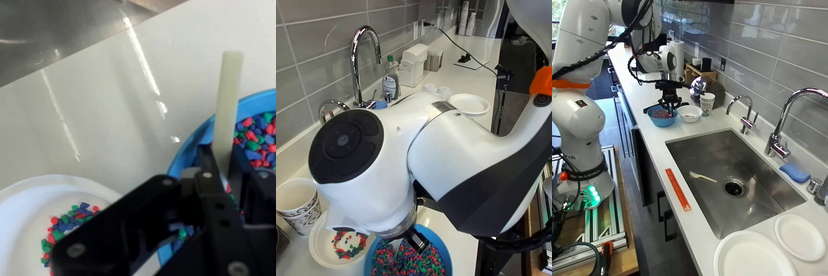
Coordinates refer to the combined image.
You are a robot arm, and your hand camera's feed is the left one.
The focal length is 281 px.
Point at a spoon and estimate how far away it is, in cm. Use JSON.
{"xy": [228, 88], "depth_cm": 14.9}
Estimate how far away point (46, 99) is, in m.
0.245
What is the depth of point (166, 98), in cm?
23.7
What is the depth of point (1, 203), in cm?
19.8
